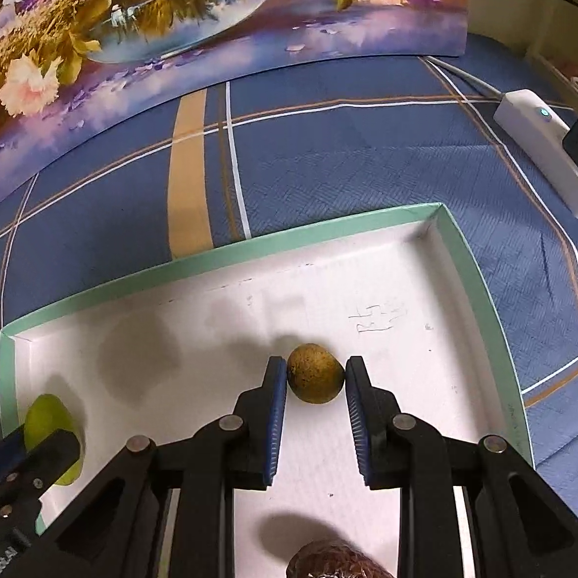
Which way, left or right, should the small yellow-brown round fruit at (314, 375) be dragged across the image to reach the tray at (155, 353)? Left.
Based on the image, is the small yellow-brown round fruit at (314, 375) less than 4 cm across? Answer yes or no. Yes.
